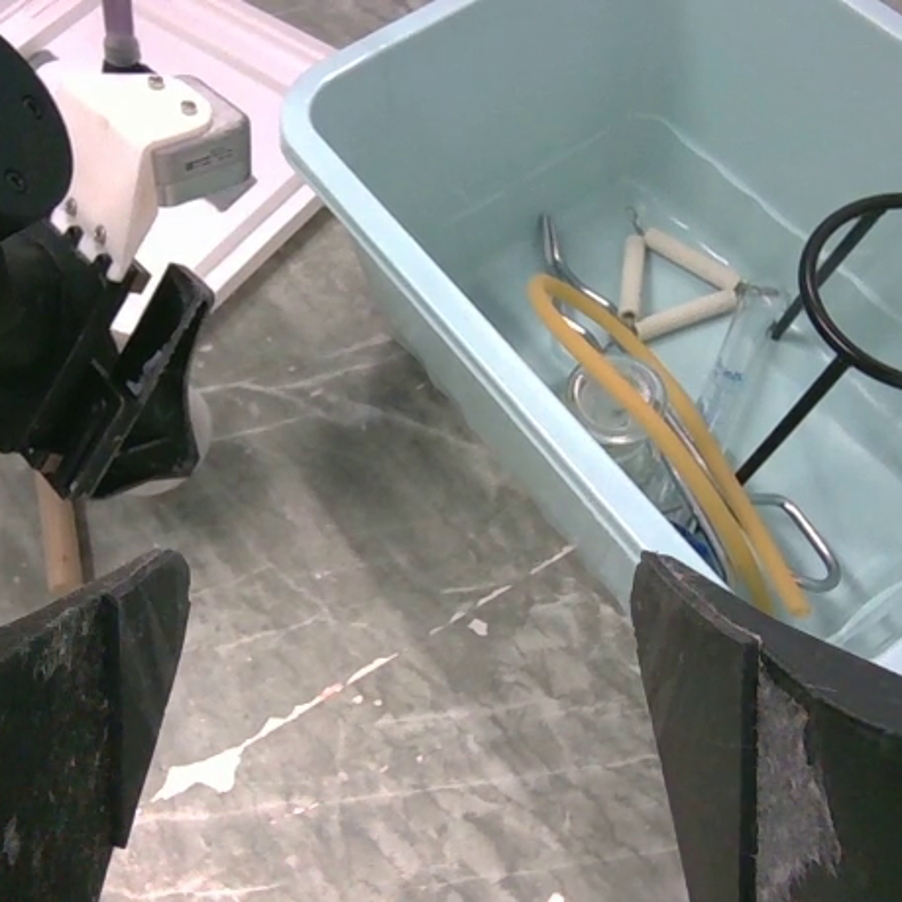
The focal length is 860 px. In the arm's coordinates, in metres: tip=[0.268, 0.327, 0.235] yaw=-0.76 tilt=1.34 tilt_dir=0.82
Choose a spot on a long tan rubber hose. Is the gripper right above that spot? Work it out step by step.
Long tan rubber hose: pixel (747, 541)
Where the gripper would land: (461, 761)
Gap right in the image ≈ 0.111 m
Gap up in the image ≈ 0.068 m
Image right, in the arm's axes = (cos(yaw), sin(yaw)) = (cos(-0.76), sin(-0.76)) = (0.725, -0.689)
Image up, in the arm's axes = (-sin(yaw), cos(yaw)) = (0.689, 0.725)
Move = gap right * image right + gap up * image up = 0.111 * (0.725, -0.689) + 0.068 * (0.689, 0.725) = (0.127, -0.027) m
Goal = tip + move = (0.268, 0.327) + (0.127, -0.027) = (0.395, 0.300) m
Length of the move = sqrt(0.127^2 + (-0.027)^2) = 0.130 m
Lined up (within 0.02 m)? 0.130 >= 0.02, so no
